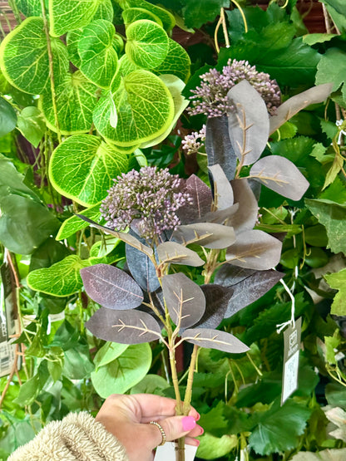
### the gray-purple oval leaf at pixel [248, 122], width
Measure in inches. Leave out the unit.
1.3

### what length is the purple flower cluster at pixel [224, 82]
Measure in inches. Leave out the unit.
3.0

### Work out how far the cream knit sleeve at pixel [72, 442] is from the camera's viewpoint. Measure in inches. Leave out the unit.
25.7

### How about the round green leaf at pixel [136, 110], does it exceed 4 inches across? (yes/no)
No

